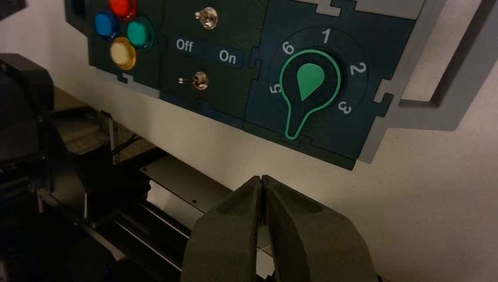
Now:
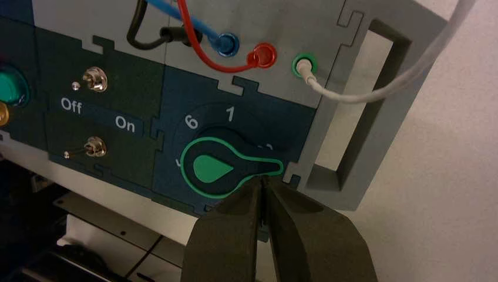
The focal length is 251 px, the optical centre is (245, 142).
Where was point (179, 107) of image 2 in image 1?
[278, 35]
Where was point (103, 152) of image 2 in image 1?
[205, 85]
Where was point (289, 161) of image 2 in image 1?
[382, 78]
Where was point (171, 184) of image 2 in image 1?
[262, 112]
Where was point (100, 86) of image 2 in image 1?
[210, 24]
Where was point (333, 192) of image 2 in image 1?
[429, 109]
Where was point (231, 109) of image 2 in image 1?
[327, 31]
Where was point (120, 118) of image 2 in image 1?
[223, 52]
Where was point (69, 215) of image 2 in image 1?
[151, 182]
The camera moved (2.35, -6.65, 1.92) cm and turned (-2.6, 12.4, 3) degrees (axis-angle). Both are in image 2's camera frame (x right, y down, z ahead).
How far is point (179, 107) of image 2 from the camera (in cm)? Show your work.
In image 1: (278, 35)
Lens distortion: small
Without the rotation = (278, 35) rotated by (2.6, -12.4, -3) degrees = (218, 21)
Shift in y = 21 - 107 = -86 px
Pixels from centre = 21 - 142 = -121 px
Depth = (focal length · move down - pixels from centre · move ahead) / shift = (251 · (-6.65) - (-121) · 1.92) / (-86) = (-1669.15 - (-232.32)) / (-86) = -1436.83 / (-86) = 16.7 cm
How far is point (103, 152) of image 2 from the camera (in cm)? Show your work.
In image 1: (205, 85)
Lens distortion: small
Without the rotation = (205, 85) rotated by (2.6, -12.4, -3) degrees = (142, 73)
Shift in y = 73 - 152 = -79 px
Pixels from centre = 73 - 142 = -69 px
Depth = (focal length · move down - pixels from centre · move ahead) / shift = (251 · (-6.65) - (-69) · 1.92) / (-79) = (-1669.15 - (-132.48)) / (-79) = -1536.67 / (-79) = 19.5 cm
